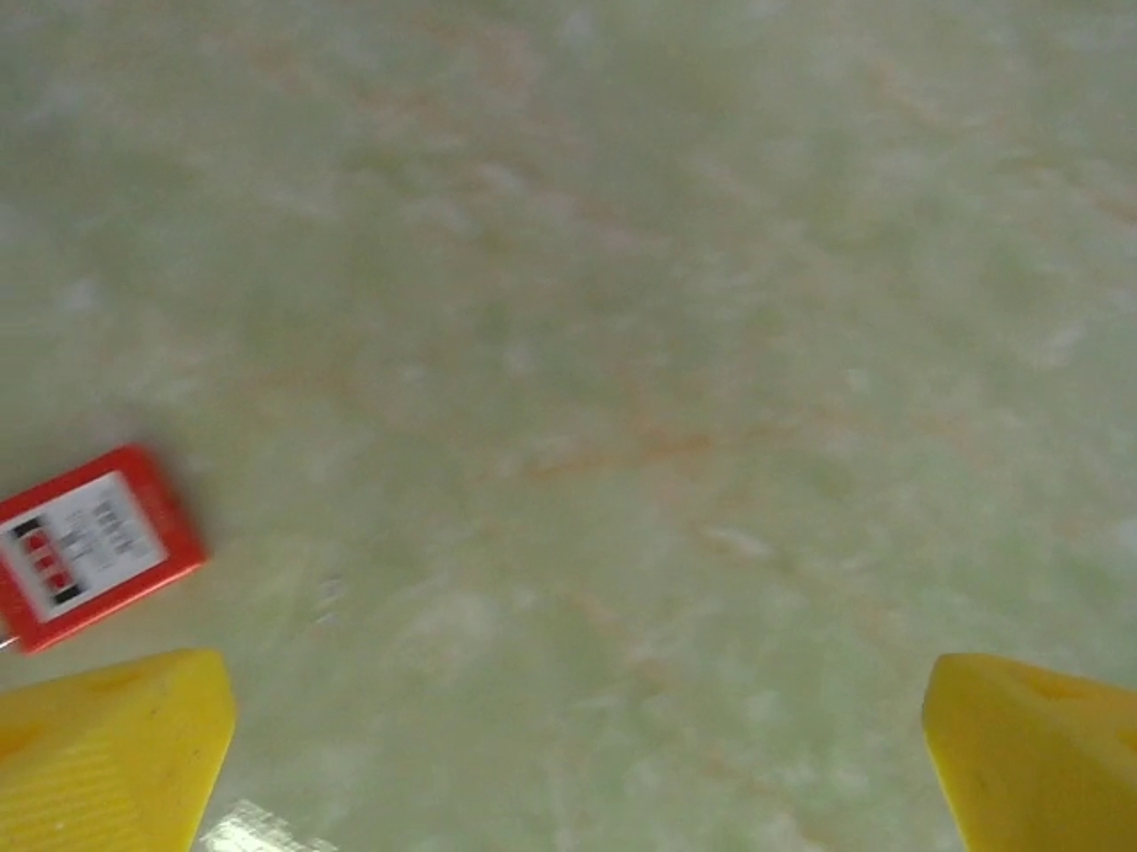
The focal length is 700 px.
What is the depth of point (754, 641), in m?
0.263
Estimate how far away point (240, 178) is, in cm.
22.0
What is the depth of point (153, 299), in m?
0.209
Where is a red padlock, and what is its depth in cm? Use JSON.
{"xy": [89, 542], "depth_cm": 18.1}
